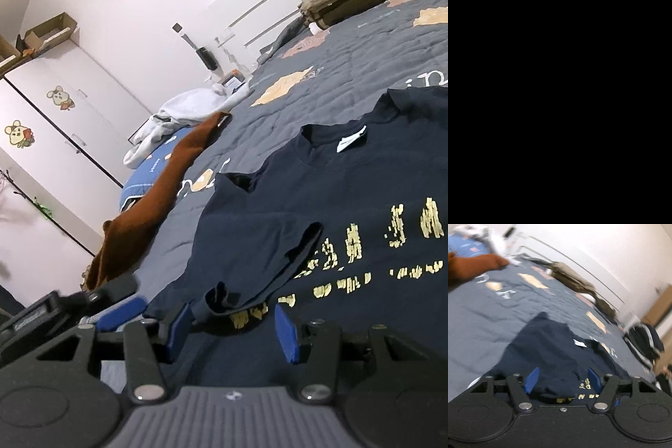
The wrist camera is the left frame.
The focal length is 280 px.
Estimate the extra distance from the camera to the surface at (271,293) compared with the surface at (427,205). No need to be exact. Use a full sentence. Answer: From the camera, the surface at (271,293) is more distant than the surface at (427,205) by 77mm.
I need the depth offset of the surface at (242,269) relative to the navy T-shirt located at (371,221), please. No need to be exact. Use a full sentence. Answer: The distance from the camera to the surface at (242,269) exceeds that to the navy T-shirt located at (371,221) by 88mm.
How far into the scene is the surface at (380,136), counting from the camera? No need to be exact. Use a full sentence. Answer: The camera sees the surface at (380,136) at a depth of 274mm.
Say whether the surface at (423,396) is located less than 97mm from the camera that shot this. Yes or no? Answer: Yes
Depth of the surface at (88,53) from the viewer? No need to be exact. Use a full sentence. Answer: The camera's distance to the surface at (88,53) comes out to 1977mm.
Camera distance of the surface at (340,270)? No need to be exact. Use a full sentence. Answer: The camera's distance to the surface at (340,270) comes out to 204mm.
